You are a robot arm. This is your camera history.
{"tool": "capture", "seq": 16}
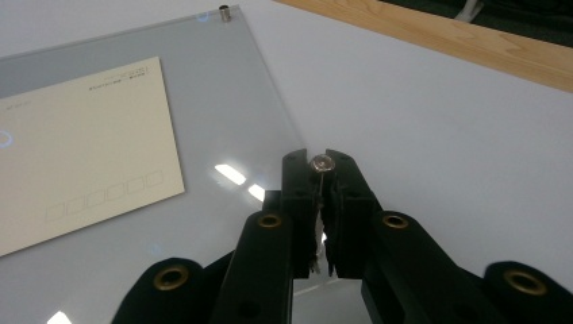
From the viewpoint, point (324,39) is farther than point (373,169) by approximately 8 cm.
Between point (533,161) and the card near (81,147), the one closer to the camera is point (533,161).
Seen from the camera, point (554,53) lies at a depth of 23 cm.
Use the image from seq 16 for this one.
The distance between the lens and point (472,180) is 15 cm.
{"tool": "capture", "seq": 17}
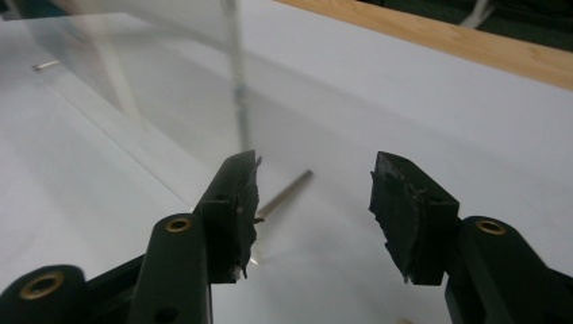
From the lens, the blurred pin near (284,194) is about 20 cm away.
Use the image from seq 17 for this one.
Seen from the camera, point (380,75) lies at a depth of 27 cm.
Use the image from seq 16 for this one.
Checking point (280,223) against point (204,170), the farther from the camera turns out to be point (204,170).
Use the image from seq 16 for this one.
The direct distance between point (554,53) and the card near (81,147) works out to 35 cm.
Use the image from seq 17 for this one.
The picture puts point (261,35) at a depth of 33 cm.
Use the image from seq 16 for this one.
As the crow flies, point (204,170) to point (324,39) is 14 cm.
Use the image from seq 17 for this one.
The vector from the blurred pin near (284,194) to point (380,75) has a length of 15 cm.
